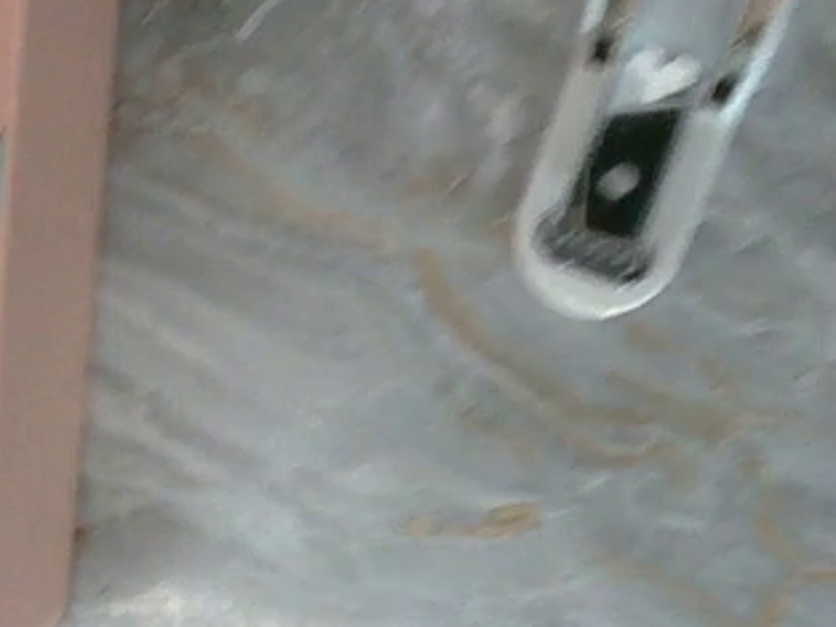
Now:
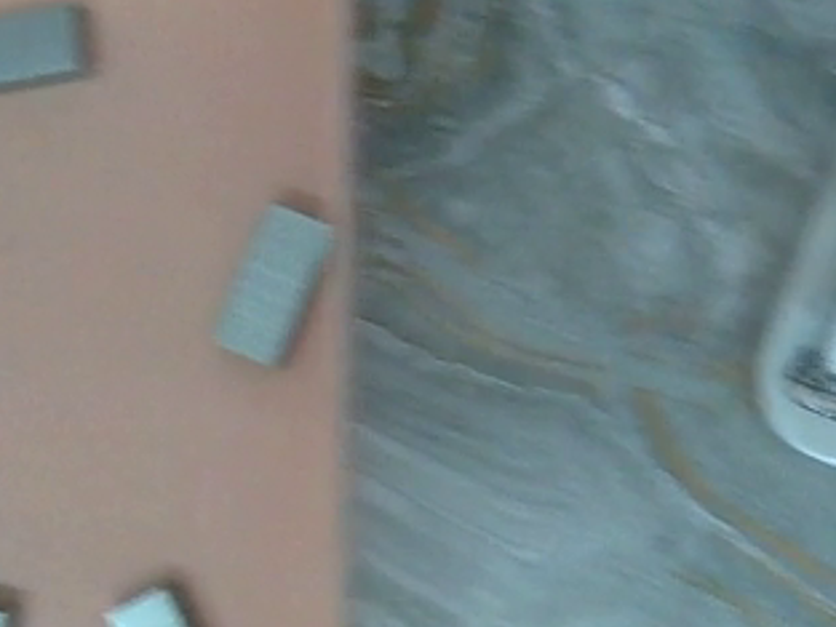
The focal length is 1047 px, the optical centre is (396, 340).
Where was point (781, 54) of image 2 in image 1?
out of view
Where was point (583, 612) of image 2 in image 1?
[373, 451]
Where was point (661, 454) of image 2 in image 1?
[438, 308]
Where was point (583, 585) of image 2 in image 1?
[372, 428]
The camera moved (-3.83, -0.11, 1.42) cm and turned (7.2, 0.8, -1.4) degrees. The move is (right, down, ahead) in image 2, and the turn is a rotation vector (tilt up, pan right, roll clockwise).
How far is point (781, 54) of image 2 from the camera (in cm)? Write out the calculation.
Same point in image 1: out of view, so can't triangulate
Depth ≈ 16.7 cm
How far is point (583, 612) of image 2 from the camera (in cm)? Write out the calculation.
Same point in image 1: (373, 451)
Lens distortion: small
Corrected for the turn = (373, 451) rotated by (-7.2, -0.8, 1.4) degrees = (353, 586)
Disparity in x = 353 − 583 = -230 px
Pixels from centre = 353 − 396 = -43 px
Depth = (focal length × move right − pixels from centre × move ahead) ÷ disparity = (1047 × (-3.83) − (-43) × 1.42) ÷ (-230) = (-4010.01 − (-61.06)) ÷ (-230) = -3948.95 ÷ (-230) = 17.2 cm
